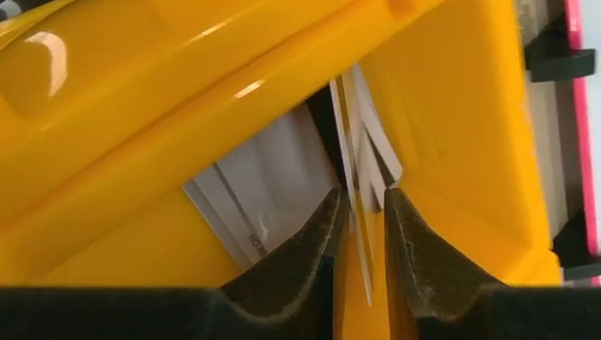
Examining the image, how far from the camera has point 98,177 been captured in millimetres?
84

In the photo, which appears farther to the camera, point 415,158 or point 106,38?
point 415,158

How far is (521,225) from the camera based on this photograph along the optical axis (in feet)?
0.541

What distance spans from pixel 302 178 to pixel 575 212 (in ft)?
0.754

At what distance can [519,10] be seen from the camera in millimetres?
240

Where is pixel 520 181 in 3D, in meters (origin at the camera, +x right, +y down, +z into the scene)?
(0.068, 0.004, 0.153)

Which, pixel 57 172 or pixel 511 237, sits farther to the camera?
pixel 511 237

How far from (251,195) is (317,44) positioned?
92 millimetres

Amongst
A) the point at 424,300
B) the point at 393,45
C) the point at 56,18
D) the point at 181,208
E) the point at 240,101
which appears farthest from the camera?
the point at 181,208

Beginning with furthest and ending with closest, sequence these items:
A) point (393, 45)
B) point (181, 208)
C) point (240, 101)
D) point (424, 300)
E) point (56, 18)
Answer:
point (181, 208) → point (393, 45) → point (56, 18) → point (240, 101) → point (424, 300)

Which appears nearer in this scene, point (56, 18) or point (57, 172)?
point (57, 172)

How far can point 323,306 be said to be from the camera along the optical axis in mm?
76

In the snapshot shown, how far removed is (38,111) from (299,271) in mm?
47

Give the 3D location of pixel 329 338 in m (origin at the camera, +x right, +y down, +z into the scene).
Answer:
(0.005, 0.027, 0.083)

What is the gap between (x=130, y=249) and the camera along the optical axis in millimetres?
176

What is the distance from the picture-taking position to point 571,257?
31.8cm

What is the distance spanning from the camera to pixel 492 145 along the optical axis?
151mm

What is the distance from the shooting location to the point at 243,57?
0.090 metres

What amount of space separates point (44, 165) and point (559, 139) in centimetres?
29.2

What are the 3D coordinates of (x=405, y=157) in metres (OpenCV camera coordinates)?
(0.042, -0.005, 0.203)

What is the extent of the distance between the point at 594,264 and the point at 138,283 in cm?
27.1

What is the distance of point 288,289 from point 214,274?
0.402 feet

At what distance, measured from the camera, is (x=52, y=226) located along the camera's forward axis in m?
0.083
